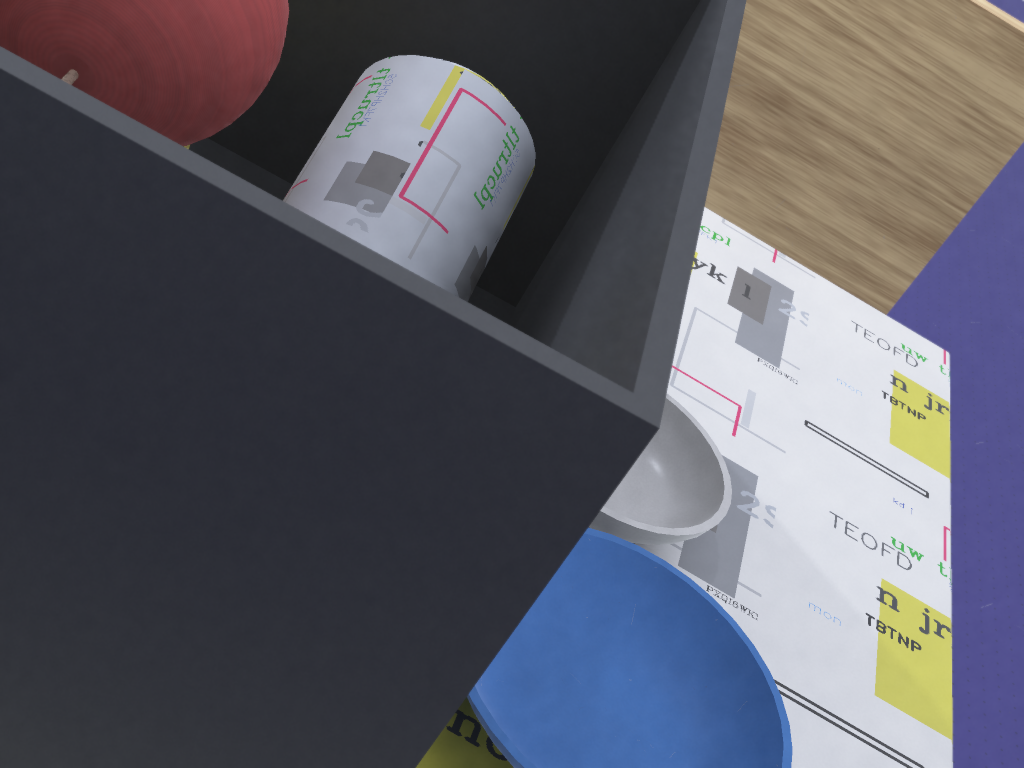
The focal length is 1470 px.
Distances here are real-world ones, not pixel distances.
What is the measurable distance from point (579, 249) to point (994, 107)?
1.630 ft

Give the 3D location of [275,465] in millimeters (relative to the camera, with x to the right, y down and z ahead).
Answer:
(-40, 14, 250)

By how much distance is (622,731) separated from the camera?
1.383 feet

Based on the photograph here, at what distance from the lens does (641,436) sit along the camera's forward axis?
0.23m

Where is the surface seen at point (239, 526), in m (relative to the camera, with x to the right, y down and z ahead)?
(-0.048, 0.025, 0.259)

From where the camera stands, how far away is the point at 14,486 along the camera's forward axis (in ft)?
0.87

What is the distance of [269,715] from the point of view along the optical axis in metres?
0.28

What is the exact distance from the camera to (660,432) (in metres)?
0.53

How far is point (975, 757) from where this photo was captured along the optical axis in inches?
63.75

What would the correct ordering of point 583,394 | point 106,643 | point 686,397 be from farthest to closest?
1. point 686,397
2. point 106,643
3. point 583,394

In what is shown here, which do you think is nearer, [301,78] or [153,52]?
[153,52]

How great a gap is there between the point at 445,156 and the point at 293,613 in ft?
0.60

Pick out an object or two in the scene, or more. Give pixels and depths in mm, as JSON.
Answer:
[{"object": "bowl", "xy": [630, 673], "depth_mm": 441}]

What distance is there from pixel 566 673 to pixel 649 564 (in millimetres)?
47

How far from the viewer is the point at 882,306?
36.58 inches

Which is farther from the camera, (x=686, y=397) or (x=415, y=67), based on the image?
(x=686, y=397)

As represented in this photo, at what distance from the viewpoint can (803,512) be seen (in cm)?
55.9

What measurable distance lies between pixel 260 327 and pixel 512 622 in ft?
0.23
